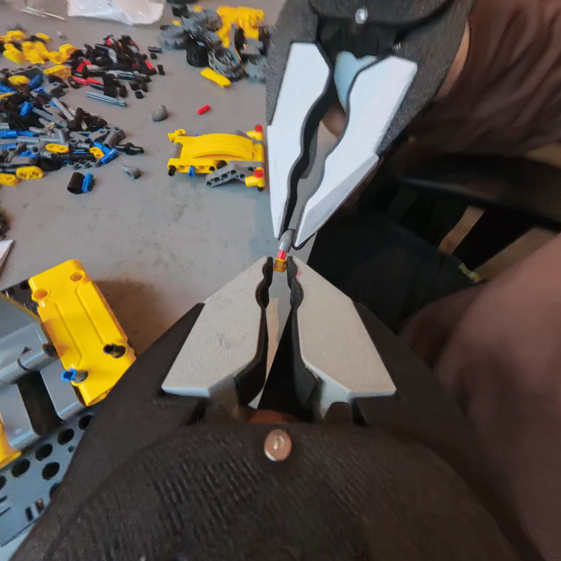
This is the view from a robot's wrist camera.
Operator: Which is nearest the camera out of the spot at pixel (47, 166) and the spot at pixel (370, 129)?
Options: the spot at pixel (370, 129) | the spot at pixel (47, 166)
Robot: the spot at pixel (370, 129)
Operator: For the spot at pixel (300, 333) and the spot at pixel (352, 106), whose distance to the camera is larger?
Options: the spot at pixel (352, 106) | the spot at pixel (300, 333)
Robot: the spot at pixel (352, 106)
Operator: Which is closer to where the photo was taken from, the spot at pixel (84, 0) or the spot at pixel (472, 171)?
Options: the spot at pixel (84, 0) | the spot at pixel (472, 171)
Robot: the spot at pixel (472, 171)
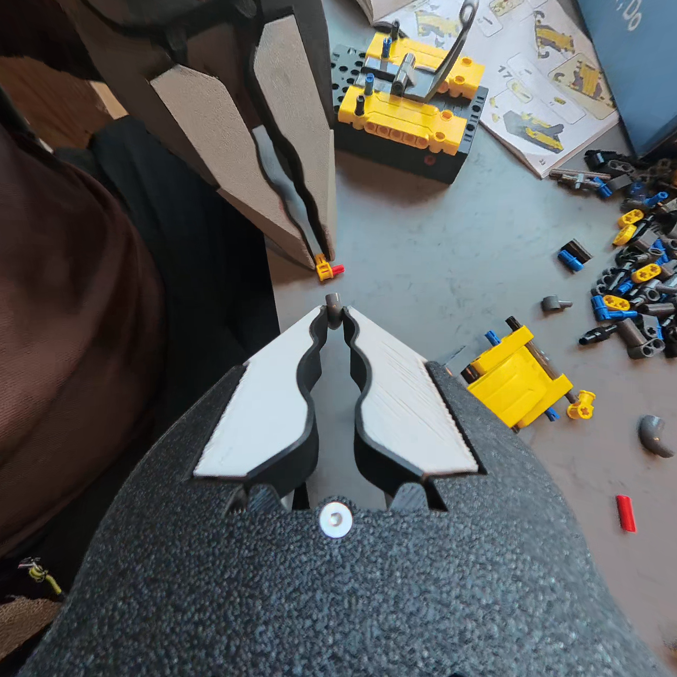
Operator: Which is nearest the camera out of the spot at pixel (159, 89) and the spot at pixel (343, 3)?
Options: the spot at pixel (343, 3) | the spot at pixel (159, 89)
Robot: the spot at pixel (159, 89)
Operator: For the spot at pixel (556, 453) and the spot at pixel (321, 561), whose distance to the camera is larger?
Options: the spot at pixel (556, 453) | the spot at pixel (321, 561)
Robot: the spot at pixel (556, 453)
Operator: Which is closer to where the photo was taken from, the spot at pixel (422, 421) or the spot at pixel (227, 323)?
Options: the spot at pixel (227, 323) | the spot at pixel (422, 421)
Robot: the spot at pixel (422, 421)
